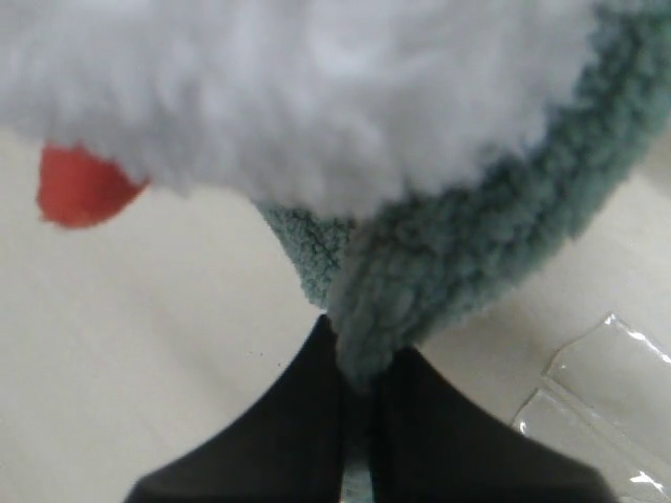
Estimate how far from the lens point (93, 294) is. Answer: 22.7 cm.
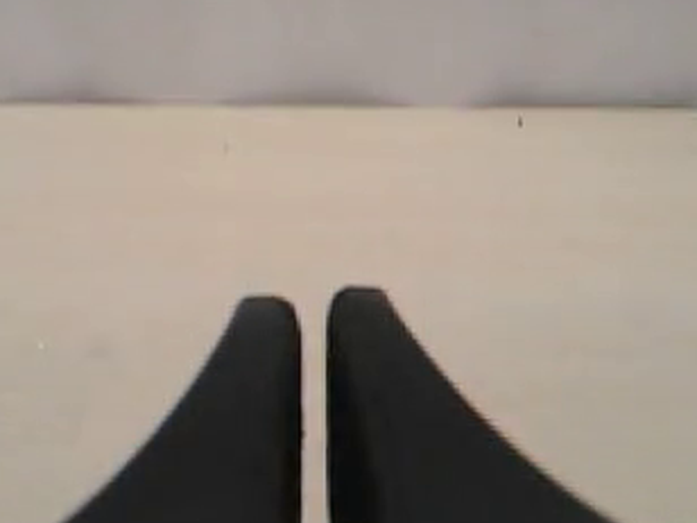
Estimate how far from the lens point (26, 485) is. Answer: 41.6 cm.
